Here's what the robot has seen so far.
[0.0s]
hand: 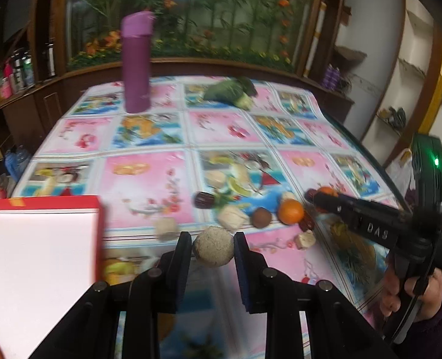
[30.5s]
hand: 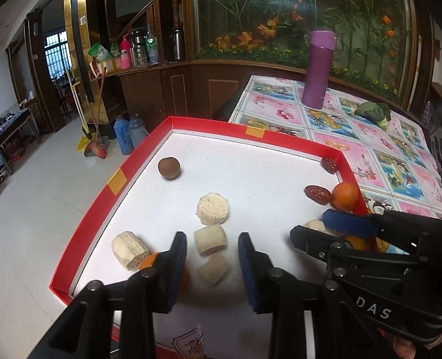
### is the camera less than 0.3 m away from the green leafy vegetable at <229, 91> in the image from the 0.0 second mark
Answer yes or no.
no

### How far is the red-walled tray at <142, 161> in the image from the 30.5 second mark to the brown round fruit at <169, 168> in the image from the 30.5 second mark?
They're about 0.045 m apart.

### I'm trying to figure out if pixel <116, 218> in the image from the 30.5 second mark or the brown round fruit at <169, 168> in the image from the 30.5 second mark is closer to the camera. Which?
I'd say pixel <116, 218> in the image from the 30.5 second mark.

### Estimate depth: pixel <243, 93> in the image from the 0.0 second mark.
Roughly 0.421 m.

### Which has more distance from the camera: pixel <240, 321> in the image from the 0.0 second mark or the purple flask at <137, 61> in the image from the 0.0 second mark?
The purple flask at <137, 61> in the image from the 0.0 second mark sits farther back.

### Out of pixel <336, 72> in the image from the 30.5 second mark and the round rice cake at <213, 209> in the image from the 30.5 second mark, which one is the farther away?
Pixel <336, 72> in the image from the 30.5 second mark is further.

